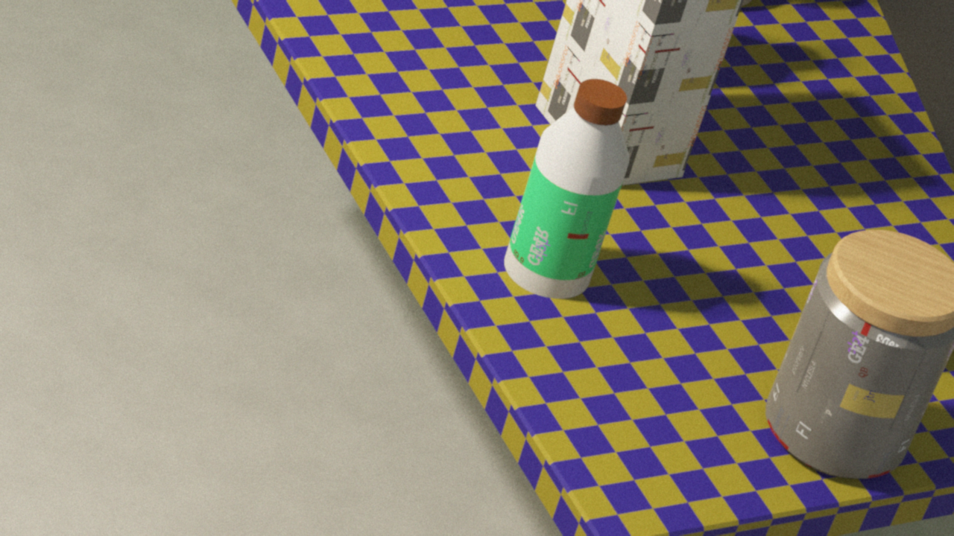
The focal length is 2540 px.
Depth of the surface at (837, 251) from the viewer, in m?
=> 1.47
Tell me which of the bottle at (570, 195) and the surface at (71, 454) is more distant from the lens.
=> surface at (71, 454)
Which lies at the greater depth: the surface at (718, 167) or the jar at (865, 355)?
=> surface at (718, 167)
Estimate the camera's range to the surface at (384, 490). In m, please.
=> 2.30
Which of the surface at (817, 375) and the surface at (734, 42) is at the front, depth-wise?
=> surface at (817, 375)
Between the surface at (718, 167) and the jar at (865, 355), what's the distance, in m?
=> 0.32
The surface at (627, 65) closer than 3 m to the lens?
=> yes
I need the actual distance from the surface at (837, 251) to the bottle at (570, 195), not the on-screen one. In m, please.
=> 0.17
